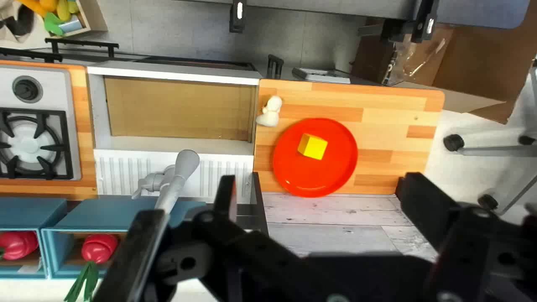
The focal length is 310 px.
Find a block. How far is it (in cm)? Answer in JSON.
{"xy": [312, 147], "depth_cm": 65.5}
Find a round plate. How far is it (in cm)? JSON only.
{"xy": [299, 173], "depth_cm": 69.8}
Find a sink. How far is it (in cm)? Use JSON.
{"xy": [180, 108], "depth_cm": 71.0}
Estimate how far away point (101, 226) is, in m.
0.535
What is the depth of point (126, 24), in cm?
108.2
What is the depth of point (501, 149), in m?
1.335
